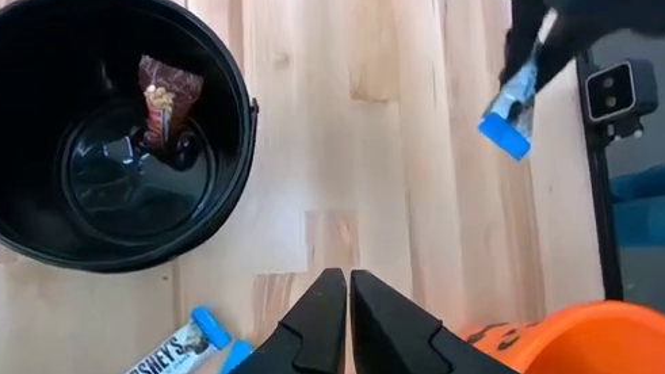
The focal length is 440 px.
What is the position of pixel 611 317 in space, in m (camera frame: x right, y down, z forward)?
(0.157, 0.074, 0.251)

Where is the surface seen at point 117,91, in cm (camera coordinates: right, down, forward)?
(-15.6, -6.9, 31.3)

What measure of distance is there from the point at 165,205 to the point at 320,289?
10.24 inches

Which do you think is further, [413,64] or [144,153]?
[413,64]

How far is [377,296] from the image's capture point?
88mm

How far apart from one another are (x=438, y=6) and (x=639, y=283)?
1.422m

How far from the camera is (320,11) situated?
0.382m

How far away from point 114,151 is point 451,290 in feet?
0.949

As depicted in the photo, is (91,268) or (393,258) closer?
(91,268)

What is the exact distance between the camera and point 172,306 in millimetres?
310

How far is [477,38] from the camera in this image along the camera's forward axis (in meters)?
0.418

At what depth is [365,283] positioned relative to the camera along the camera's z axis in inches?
3.76

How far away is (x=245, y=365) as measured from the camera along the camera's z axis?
60 mm

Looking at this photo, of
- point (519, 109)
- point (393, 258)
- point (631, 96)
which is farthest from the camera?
point (631, 96)

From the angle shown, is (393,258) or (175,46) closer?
(175,46)

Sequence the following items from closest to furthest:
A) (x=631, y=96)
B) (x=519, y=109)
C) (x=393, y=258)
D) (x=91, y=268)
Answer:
(x=91, y=268), (x=519, y=109), (x=393, y=258), (x=631, y=96)

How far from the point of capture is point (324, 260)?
1.133 feet

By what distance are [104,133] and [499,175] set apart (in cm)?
32.8

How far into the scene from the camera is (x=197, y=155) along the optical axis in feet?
1.084

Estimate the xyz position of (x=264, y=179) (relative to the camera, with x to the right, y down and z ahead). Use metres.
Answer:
(-0.054, -0.006, 0.345)

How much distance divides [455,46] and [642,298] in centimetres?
141.8

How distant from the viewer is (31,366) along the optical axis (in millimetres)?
280

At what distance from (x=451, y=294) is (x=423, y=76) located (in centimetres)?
19.0
